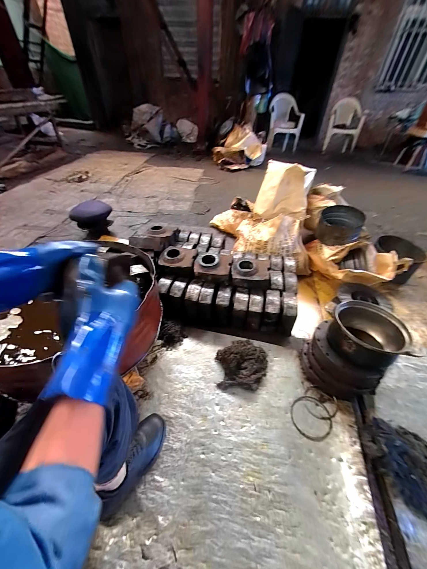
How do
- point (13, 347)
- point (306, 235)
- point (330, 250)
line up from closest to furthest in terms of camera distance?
point (13, 347) < point (330, 250) < point (306, 235)

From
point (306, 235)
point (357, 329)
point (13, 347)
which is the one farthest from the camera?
point (306, 235)

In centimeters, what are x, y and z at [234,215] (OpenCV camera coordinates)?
(15.7, -52.9, 168.1)

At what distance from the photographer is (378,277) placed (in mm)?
1108

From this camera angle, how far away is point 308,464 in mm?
655

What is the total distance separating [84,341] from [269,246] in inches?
43.68

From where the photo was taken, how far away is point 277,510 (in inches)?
23.19

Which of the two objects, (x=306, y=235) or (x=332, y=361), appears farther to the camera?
(x=306, y=235)

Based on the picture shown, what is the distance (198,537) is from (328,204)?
1.742 m

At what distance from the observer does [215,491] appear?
615 mm

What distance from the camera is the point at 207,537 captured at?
0.551 meters

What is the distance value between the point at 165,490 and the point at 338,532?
45.1 centimetres

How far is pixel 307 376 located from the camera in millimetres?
833

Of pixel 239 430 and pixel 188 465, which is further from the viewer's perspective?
pixel 239 430

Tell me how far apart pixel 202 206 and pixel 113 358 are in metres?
2.043

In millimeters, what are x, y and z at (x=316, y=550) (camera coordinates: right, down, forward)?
(249, 643, 531)

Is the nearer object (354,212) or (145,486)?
(145,486)

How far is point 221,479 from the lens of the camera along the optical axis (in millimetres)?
634

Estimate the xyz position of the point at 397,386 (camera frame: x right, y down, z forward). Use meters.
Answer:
(0.693, 0.384, 0.831)

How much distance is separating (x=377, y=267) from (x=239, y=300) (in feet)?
2.675

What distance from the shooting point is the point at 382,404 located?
2.554 ft

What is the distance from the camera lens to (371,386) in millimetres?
736

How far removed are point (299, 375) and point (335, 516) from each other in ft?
1.223
